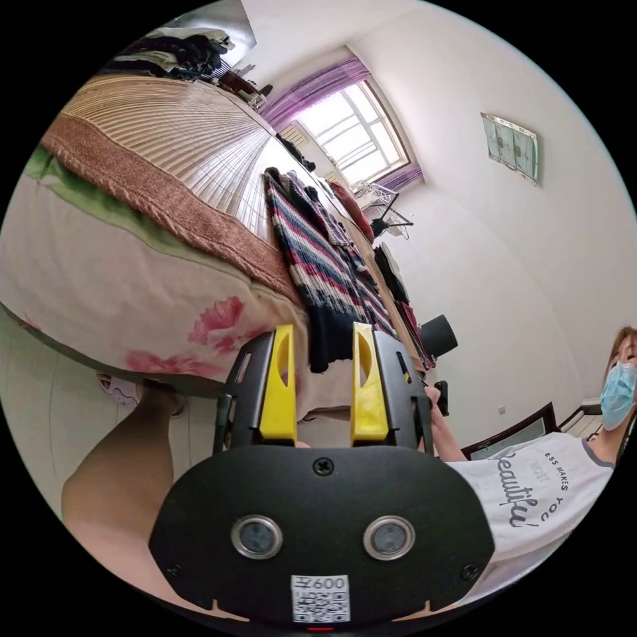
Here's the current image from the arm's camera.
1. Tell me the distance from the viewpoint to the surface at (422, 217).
roughly 417.7cm
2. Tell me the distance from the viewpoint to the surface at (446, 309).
roughly 333.6cm
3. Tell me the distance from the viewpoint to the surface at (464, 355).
roughly 290.0cm
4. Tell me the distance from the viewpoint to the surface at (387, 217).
roughly 394.9cm
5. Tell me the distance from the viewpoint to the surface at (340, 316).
roughly 36.1cm
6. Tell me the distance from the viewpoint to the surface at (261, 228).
roughly 27.4cm
